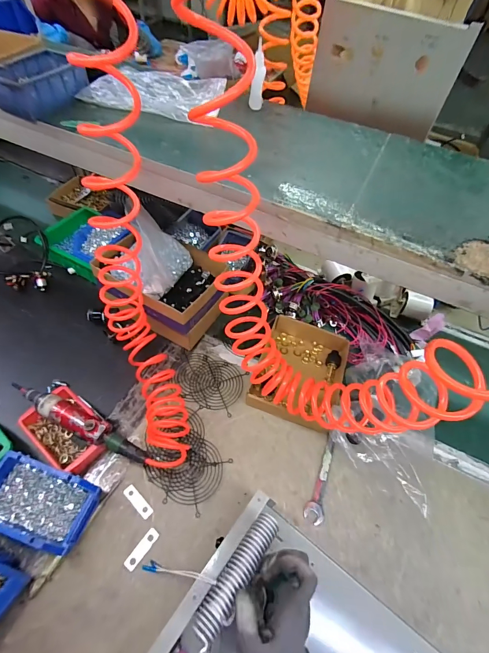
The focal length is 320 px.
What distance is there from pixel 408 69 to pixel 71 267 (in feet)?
2.909

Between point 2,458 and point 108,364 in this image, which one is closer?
point 2,458

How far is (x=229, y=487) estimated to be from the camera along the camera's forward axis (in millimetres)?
587

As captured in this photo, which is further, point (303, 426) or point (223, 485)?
point (303, 426)

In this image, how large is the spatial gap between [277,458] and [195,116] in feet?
1.854

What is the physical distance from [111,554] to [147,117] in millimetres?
707

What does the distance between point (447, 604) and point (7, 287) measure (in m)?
1.084

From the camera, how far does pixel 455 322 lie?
0.863 meters

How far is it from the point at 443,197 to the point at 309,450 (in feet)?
1.600

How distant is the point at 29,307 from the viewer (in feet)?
2.583

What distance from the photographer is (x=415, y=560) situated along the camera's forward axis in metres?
0.538

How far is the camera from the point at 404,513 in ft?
1.888

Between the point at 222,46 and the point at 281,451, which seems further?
the point at 222,46

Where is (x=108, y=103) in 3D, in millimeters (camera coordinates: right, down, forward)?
(-235, -386, 562)

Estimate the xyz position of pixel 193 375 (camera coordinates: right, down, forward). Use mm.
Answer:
(-111, 107, 708)

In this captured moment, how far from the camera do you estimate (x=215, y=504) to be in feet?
1.876

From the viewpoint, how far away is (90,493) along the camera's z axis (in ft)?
1.743

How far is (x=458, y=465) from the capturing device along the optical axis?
634 millimetres

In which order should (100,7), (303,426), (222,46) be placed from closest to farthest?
(303,426)
(222,46)
(100,7)

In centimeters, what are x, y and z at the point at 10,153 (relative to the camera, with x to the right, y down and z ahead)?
(-83.3, -61.3, 115.0)

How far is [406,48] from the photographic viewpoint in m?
0.644

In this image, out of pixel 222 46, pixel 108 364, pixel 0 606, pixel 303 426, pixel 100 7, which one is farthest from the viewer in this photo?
pixel 100 7

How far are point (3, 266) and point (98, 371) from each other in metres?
0.387
